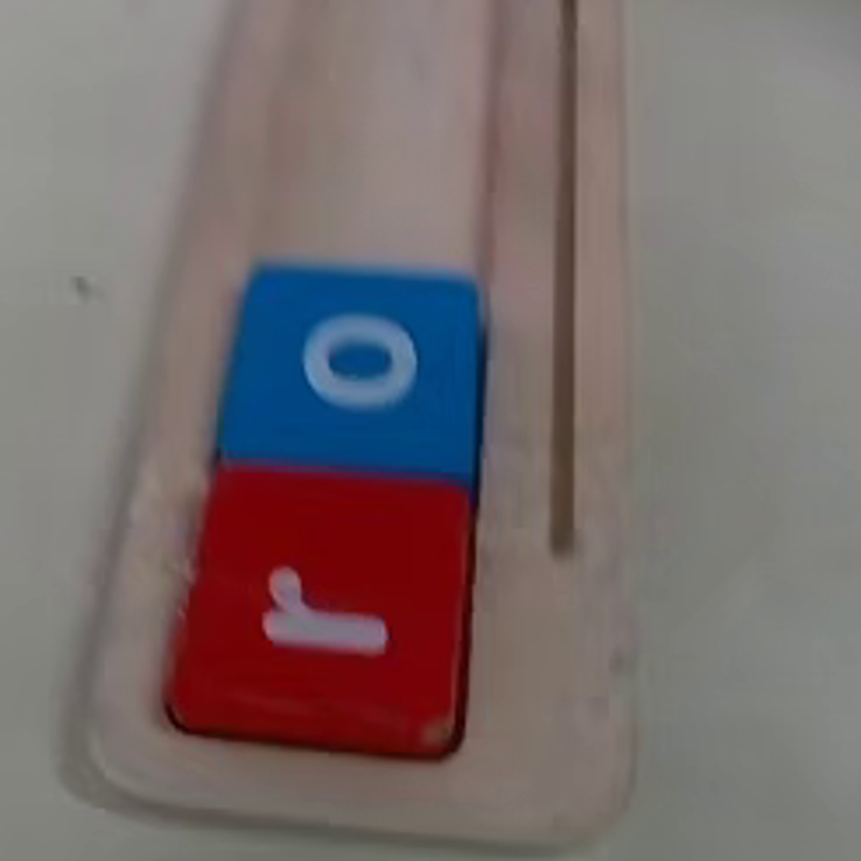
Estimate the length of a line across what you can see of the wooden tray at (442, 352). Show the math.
True size: about 5.9 cm
Edge pixels: (159, 347), (628, 356)
Size in pixels = sqrt((628 - 159)^2 + (356 - 347)^2) = 469 px
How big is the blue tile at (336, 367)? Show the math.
True size: about 3.0 cm
Edge pixels: (233, 357), (481, 383)
Size in pixels = sqrt((481 - 233)^2 + (383 - 357)^2) = 249 px
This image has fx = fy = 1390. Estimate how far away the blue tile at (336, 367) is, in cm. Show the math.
Distance from the camera = focal length * true size / size in pixels = 1390 * 3.0 / 249 = 16.7 cm
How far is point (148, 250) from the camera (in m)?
0.187
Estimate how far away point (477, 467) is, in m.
0.161
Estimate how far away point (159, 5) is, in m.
0.220
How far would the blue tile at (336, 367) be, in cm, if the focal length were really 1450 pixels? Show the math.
Distance from the camera = focal length * true size / size in pixels = 1450 * 3.0 / 249 = 17.5 cm
